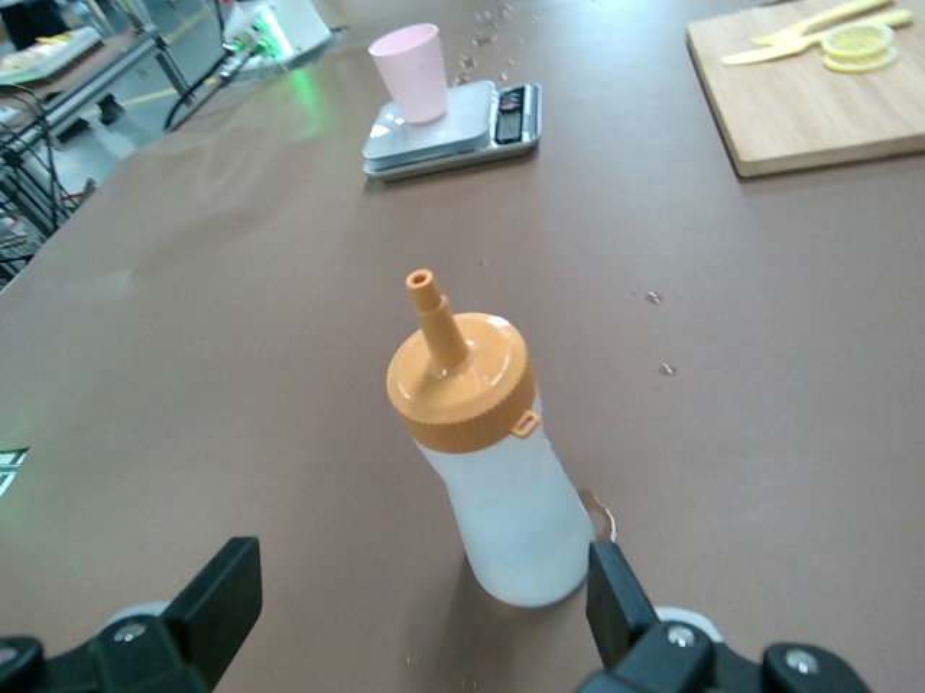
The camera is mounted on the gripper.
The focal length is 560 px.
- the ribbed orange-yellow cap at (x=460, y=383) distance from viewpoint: 190 mm
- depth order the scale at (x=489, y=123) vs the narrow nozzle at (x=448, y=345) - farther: the scale
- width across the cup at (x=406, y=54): 65 mm
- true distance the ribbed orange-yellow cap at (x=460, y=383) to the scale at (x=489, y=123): 488 mm
